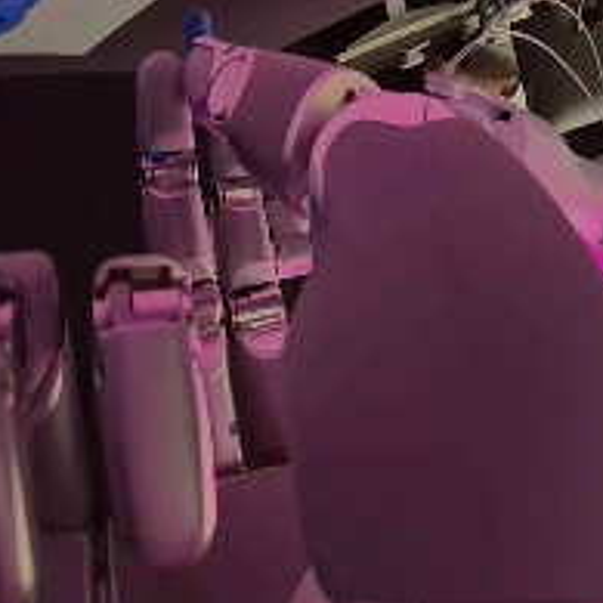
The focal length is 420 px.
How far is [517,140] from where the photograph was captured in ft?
1.082

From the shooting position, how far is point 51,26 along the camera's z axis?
0.242 metres

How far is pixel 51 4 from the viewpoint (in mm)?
215

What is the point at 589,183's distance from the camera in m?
0.387
